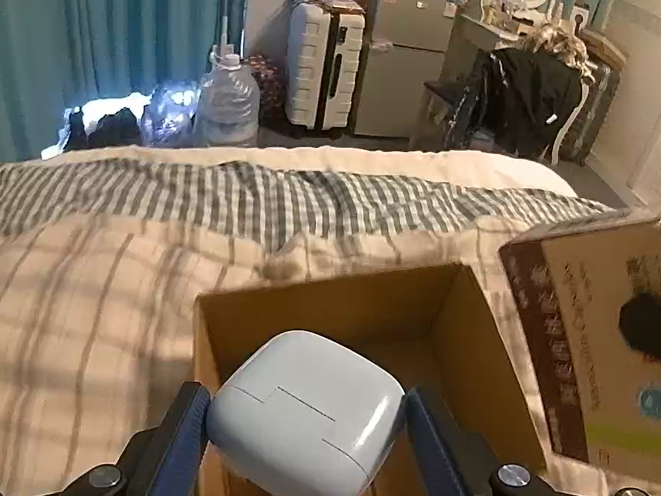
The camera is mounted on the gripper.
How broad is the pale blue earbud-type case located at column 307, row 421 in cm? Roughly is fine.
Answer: 5 cm
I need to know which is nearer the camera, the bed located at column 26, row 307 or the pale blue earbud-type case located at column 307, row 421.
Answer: The pale blue earbud-type case
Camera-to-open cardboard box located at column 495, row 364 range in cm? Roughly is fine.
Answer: 30 cm
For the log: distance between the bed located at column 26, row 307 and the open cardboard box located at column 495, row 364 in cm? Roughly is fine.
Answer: 39 cm
